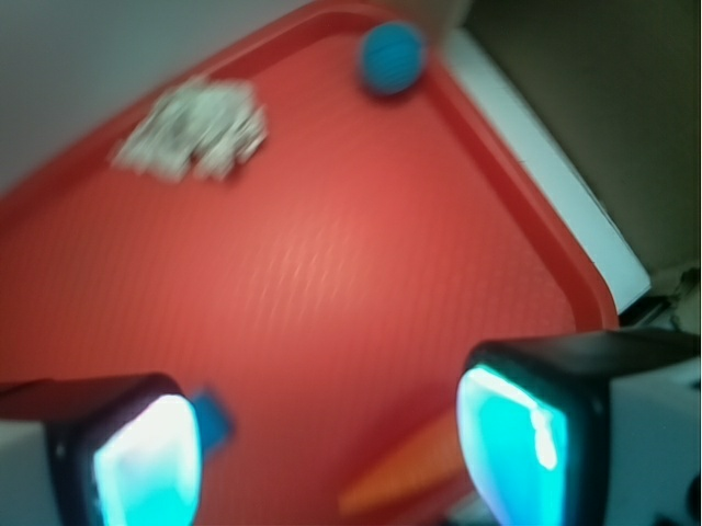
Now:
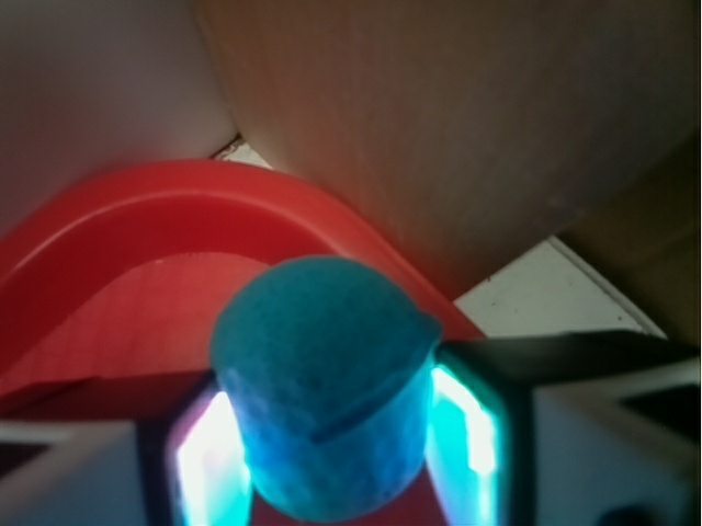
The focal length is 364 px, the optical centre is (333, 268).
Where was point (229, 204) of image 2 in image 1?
[365, 16]
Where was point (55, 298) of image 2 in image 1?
[297, 40]
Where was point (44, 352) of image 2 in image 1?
[289, 59]
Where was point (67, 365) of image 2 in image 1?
[298, 64]
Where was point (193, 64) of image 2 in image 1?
out of view
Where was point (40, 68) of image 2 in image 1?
out of view
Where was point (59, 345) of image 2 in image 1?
[295, 58]
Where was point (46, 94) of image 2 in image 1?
out of view
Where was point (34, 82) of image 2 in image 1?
out of view
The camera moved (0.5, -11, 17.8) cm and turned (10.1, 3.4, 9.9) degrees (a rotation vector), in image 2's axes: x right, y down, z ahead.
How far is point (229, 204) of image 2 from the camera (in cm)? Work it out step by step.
Same point in image 1: (365, 16)
Lens distortion: too large to triangulate
Depth by eye ≈ 8.1 cm
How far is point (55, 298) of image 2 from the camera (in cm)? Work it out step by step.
Same point in image 1: (297, 40)
Lens distortion: too large to triangulate
Depth by eye ≈ 8.2 cm
